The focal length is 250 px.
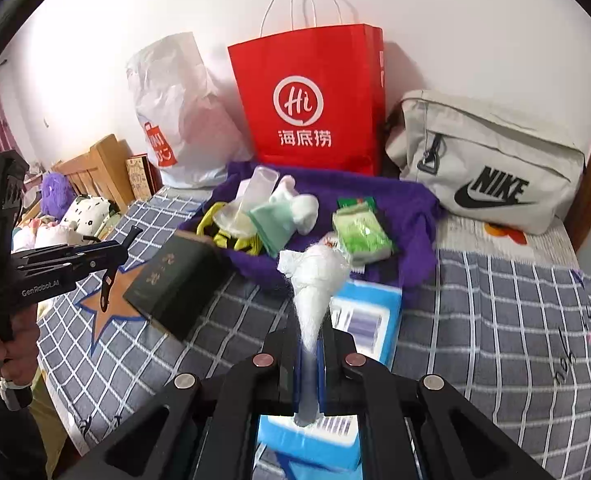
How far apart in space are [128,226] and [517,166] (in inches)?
28.03

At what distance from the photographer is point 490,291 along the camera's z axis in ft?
0.767

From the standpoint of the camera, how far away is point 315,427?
5.38 inches

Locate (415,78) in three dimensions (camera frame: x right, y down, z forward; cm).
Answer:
(20.6, -28.8, 33.8)

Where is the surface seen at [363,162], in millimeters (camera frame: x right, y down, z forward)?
(107, -125, 378)

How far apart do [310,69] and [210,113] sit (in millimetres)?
206

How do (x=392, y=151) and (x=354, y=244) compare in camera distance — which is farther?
(x=392, y=151)

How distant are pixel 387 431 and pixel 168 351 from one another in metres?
0.284

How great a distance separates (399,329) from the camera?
23.0 centimetres

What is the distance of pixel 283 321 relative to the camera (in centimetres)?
26.3

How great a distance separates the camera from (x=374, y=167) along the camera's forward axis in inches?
15.08

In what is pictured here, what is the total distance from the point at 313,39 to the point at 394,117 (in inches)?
7.54

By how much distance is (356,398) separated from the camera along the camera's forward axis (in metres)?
0.064

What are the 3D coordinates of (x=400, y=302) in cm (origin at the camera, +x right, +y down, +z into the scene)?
(9.1, 5.4, 20.0)

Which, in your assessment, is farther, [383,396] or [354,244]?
[354,244]

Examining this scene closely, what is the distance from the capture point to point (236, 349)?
0.246 metres

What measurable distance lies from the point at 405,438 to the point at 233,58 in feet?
1.557

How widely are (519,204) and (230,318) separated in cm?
42.8

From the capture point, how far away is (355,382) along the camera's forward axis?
7.0 cm

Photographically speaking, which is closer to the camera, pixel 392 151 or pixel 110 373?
pixel 110 373

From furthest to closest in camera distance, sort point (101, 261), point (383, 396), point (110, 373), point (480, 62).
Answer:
1. point (480, 62)
2. point (110, 373)
3. point (101, 261)
4. point (383, 396)

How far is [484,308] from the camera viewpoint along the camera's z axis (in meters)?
0.219

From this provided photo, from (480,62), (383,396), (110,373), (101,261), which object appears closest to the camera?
(383,396)
